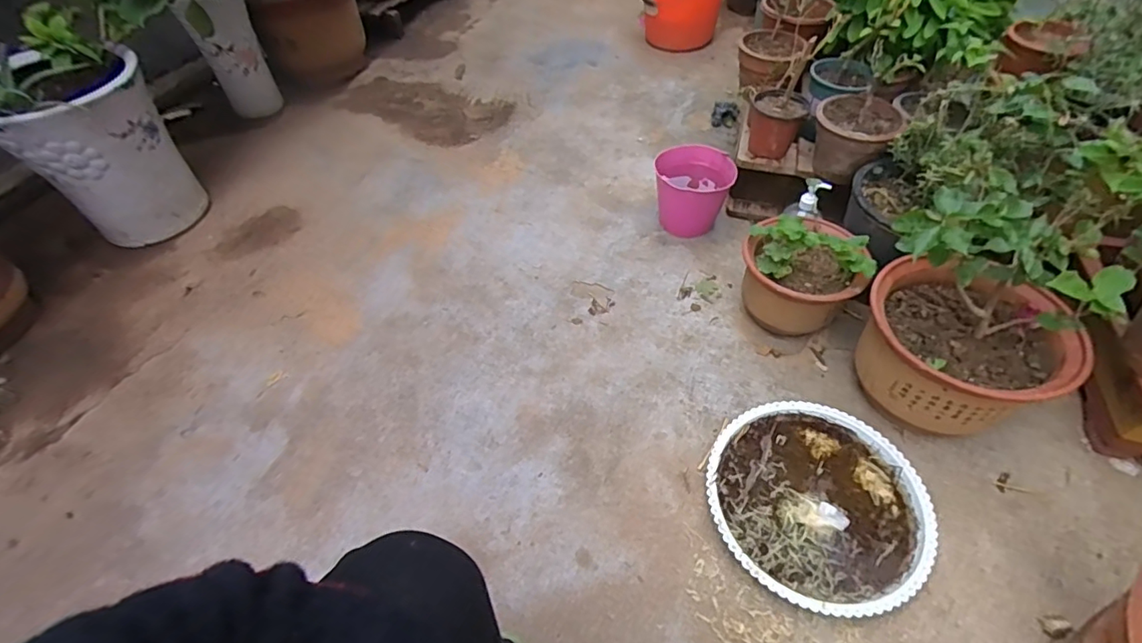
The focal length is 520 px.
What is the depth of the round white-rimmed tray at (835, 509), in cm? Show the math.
Edges: (709, 509), (933, 509)
True span ≈ 34.3 cm
Apparent span = 933 − 709 = 224 px
Distance = focal length × true span / apparent span = 520 × 34.3 / 224 = 79.6 cm
